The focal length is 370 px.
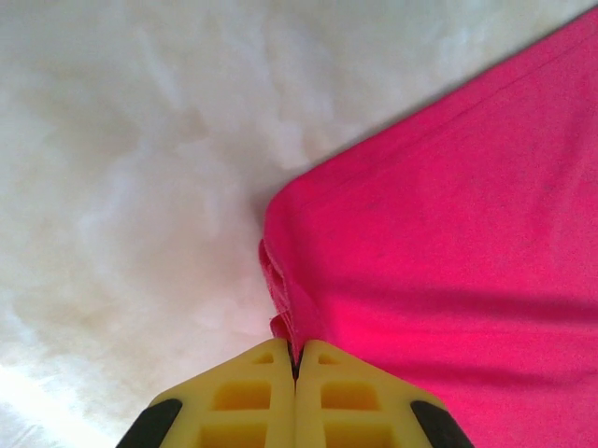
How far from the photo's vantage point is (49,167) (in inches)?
4.94

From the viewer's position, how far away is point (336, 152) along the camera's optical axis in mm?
168

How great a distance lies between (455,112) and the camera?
191mm

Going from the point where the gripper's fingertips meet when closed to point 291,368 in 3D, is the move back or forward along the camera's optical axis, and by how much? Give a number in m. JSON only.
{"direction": "back", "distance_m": 0.017}

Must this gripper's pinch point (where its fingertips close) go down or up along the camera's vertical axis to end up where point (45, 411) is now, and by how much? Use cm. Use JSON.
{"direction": "down", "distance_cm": 3.3}

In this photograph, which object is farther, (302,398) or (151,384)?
(151,384)

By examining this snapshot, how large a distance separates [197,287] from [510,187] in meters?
0.18

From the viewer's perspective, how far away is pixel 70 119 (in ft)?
0.41

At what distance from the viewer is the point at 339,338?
0.17 m

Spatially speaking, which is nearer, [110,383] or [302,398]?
[302,398]

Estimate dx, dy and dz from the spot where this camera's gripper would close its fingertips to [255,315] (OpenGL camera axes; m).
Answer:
(-0.017, -0.004, -0.067)

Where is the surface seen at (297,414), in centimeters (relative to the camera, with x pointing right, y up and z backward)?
(0.1, -3.1, -6.0)

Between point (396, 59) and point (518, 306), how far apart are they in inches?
6.37

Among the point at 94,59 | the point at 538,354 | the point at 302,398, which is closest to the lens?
the point at 302,398

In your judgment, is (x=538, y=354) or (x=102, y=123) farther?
(x=538, y=354)

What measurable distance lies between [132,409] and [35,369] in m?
0.04

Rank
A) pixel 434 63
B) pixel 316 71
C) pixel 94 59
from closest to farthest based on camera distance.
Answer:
pixel 94 59
pixel 316 71
pixel 434 63

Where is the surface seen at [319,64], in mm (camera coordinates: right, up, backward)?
(11, 71, -160)

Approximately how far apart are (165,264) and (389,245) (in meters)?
0.10

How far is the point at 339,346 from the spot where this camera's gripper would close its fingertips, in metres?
0.09

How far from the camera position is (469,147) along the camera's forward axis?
19.7 cm

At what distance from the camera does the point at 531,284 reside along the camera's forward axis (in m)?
0.23

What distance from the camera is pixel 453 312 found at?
0.653 feet

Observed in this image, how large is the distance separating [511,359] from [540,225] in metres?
0.08

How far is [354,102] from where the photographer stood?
16.9cm

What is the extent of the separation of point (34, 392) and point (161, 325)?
4.8cm

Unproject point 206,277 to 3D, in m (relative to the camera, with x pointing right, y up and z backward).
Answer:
(-0.036, -0.021, -0.151)
